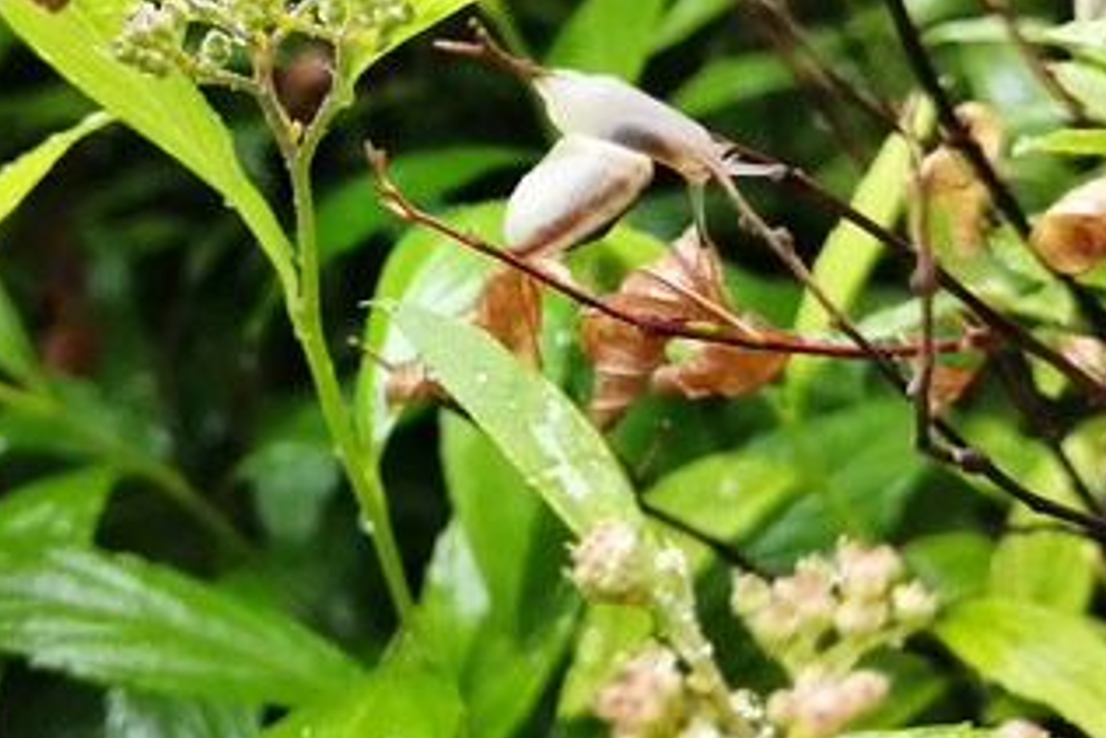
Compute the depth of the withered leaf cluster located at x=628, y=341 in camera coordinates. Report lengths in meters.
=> Approx. 0.208 meters.
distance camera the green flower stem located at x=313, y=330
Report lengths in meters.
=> Approx. 0.218 meters.
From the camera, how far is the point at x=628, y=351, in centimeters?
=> Approx. 20.9 centimeters.
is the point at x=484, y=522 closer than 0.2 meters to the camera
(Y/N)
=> N.
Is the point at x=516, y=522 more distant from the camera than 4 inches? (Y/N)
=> Y.
